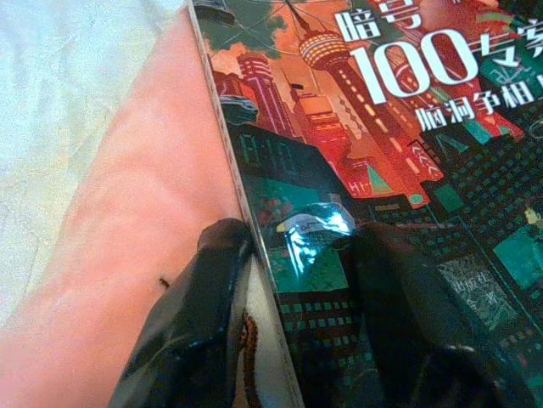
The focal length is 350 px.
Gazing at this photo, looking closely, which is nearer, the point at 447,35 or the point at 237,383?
the point at 237,383

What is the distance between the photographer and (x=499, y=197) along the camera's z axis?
0.371 ft

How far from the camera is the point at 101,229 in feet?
0.385

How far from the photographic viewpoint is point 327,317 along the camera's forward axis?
8.8 centimetres

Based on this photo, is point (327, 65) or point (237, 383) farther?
point (327, 65)

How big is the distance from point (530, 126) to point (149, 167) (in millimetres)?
137

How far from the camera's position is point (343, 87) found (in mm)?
123

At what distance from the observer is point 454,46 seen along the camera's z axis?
0.130 m

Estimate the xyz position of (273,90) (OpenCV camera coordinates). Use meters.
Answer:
(-0.001, -0.039, 0.119)

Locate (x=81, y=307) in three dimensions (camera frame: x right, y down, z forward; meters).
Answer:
(-0.052, 0.028, 0.093)

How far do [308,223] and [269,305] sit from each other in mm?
25

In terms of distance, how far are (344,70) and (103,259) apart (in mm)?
104

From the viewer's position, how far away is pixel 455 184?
114 mm

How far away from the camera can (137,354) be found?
0.204 ft

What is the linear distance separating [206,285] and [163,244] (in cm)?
4.8

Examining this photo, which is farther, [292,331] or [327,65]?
[327,65]

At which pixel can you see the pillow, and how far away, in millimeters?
[128, 255], 108 millimeters

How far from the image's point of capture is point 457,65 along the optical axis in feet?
0.419

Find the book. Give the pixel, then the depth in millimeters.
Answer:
(372, 153), 116 millimeters
